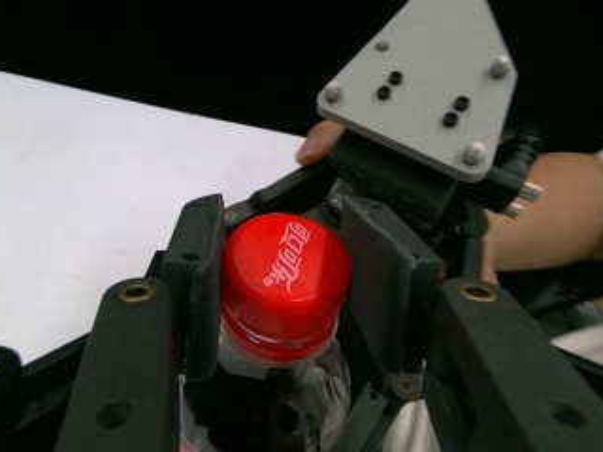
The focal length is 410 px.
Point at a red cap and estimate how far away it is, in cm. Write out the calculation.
Pixel: (285, 274)
Endpoints: (286, 213), (286, 364)
Size in the image = 364 - 213 = 151 px
True size: about 3.9 cm
Distance from the camera = focal length * true size / size in the image = 410 * 3.9 / 151 = 10.6 cm
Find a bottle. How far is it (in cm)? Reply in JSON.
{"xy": [279, 381], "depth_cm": 13.0}
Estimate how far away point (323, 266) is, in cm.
10.0
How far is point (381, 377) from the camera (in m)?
0.143
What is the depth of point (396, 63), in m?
0.132
